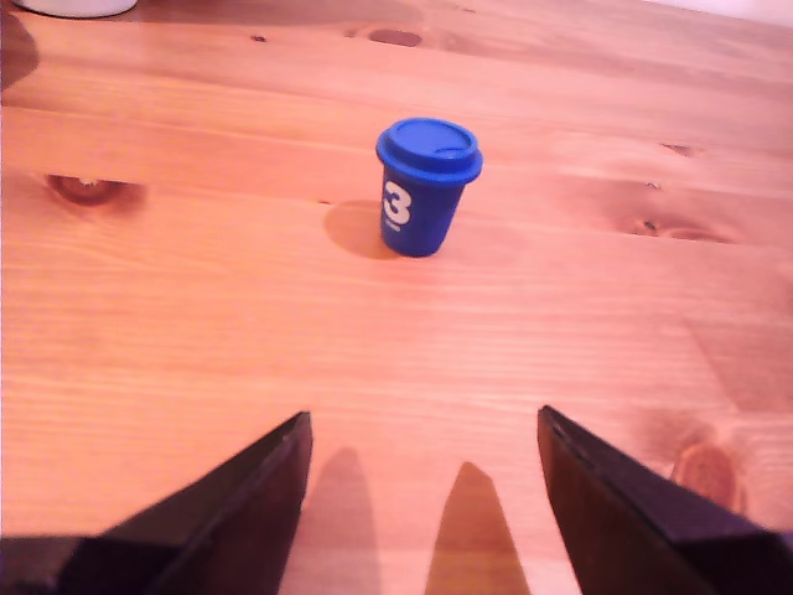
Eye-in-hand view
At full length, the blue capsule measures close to 0.047 m.
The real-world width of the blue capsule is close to 0.029 m.
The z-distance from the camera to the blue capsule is 0.180 m.
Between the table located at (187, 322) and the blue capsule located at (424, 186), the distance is 0.084 m.
